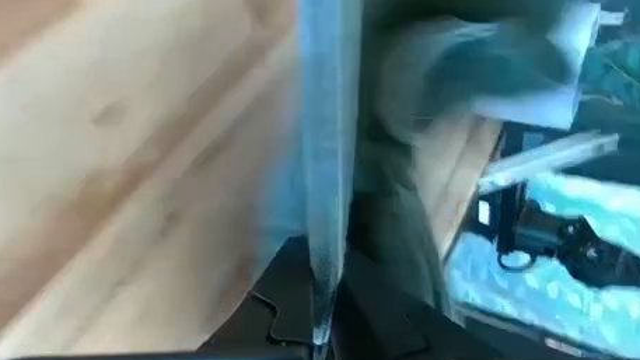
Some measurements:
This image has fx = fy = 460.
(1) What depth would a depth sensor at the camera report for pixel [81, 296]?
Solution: around 10.7 cm
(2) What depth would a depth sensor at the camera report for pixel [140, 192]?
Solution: around 11.5 cm
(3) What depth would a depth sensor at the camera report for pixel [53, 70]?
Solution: around 8.9 cm
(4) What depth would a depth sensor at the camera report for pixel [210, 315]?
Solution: around 15.2 cm
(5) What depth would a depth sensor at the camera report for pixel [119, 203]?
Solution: around 11.0 cm
